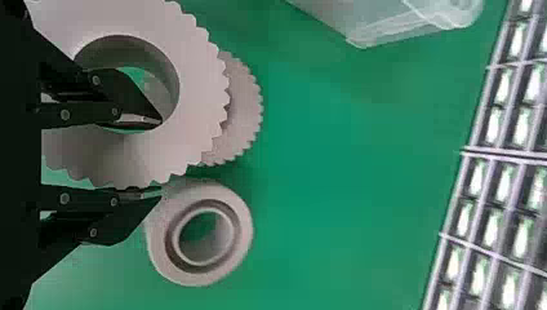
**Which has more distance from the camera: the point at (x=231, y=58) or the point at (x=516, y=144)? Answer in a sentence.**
Checking the point at (x=516, y=144) against the point at (x=231, y=58), the farther from the camera turns out to be the point at (x=516, y=144).

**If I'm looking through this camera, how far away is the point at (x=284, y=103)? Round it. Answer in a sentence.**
Along the camera's viewing axis, the point at (x=284, y=103) is 34 centimetres out.

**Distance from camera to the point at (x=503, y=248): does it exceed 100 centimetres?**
no

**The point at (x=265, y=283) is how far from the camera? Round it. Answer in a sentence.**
The depth of the point at (x=265, y=283) is 36 centimetres.

